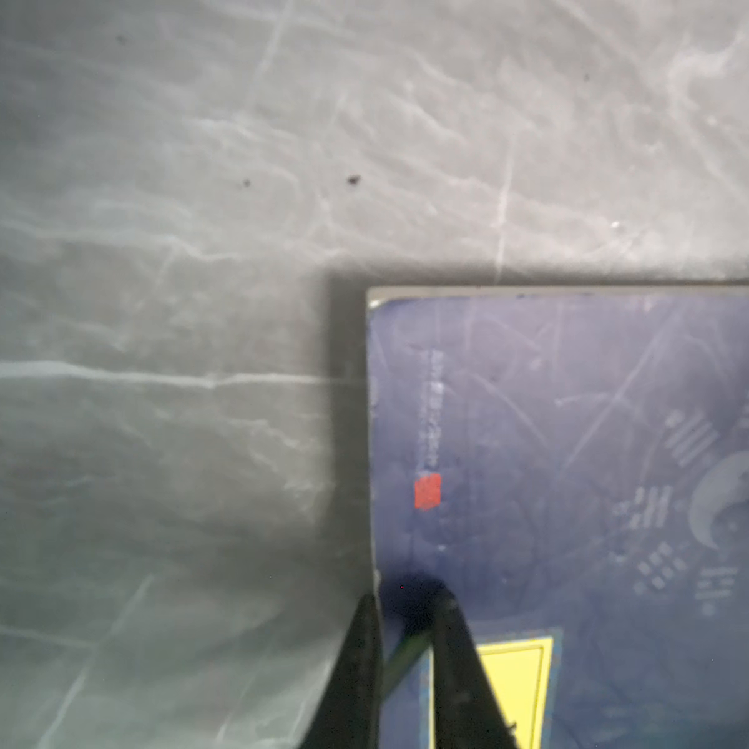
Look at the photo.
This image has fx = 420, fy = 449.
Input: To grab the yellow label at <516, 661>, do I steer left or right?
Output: Right.
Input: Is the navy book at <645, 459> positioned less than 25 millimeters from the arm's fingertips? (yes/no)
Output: No.
